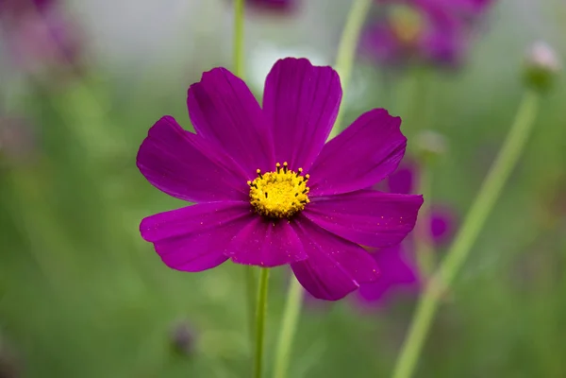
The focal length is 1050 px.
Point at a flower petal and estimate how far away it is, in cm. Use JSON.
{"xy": [366, 216], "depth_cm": 26.1}
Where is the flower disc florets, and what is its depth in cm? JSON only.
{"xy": [279, 192], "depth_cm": 26.9}
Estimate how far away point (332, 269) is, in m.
0.245
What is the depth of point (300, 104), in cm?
27.2
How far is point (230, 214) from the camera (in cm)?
26.4
